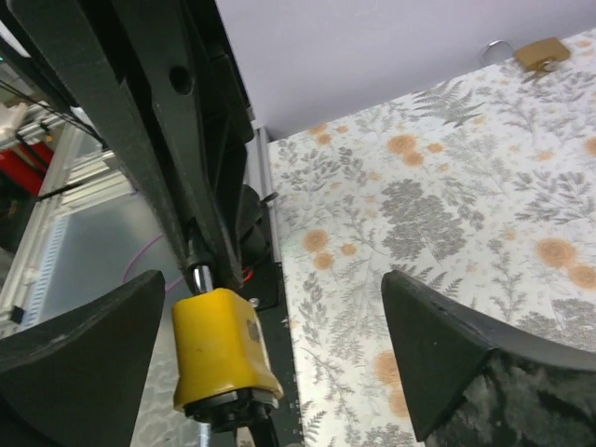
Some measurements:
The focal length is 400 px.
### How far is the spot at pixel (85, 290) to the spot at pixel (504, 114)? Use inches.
Approx. 30.0 in.

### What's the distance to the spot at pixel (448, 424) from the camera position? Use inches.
Approx. 3.7 in.

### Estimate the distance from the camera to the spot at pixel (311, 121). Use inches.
Approx. 32.7 in.

